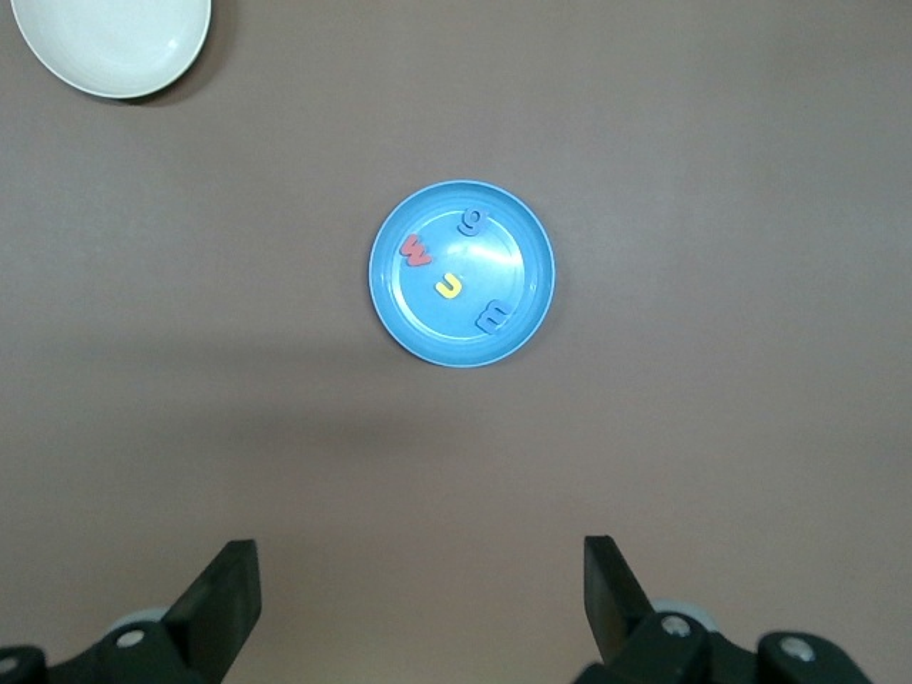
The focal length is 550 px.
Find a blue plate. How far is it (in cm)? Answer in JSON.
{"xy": [515, 254], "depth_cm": 60.0}
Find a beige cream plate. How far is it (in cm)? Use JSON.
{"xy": [114, 43], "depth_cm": 57.3}
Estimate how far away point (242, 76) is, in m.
0.581
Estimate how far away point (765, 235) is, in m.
0.605
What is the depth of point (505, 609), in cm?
64.8
